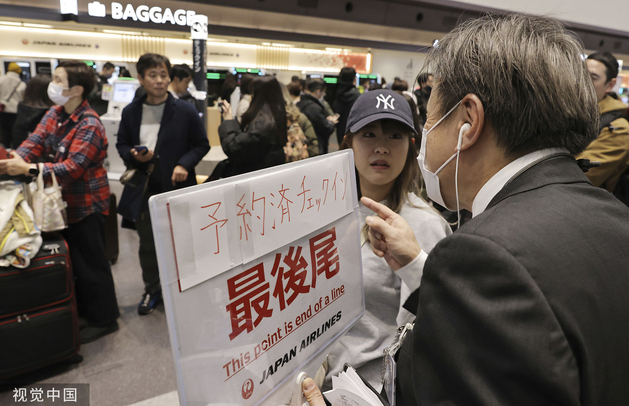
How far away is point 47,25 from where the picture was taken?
31.0ft

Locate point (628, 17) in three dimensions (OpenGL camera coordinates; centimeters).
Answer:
(897, 531, -1175)

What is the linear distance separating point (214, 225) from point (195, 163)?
8.48 ft

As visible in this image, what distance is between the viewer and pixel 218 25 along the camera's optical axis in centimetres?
973

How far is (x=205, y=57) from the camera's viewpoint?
534cm

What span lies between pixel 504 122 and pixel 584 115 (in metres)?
0.15

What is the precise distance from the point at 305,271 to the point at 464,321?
43cm

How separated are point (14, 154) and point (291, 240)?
2268 millimetres

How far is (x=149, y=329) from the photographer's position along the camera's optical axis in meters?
3.05

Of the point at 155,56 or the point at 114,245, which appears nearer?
the point at 155,56

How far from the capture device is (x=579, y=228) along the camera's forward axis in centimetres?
64

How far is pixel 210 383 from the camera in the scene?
74 cm

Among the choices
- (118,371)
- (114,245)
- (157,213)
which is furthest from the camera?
(114,245)

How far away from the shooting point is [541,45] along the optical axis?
753 mm

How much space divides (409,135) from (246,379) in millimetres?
1089

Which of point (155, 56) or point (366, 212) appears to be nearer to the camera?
point (366, 212)

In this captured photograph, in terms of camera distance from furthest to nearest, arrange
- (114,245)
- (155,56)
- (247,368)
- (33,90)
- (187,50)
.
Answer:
(187,50)
(33,90)
(114,245)
(155,56)
(247,368)

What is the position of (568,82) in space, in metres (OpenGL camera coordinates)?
(0.46, 0.22, -0.75)

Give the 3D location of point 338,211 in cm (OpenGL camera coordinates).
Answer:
(6, -2, -107)

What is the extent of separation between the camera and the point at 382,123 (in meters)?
1.51

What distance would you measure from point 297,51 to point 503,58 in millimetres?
13435

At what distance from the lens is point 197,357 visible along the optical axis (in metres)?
0.72
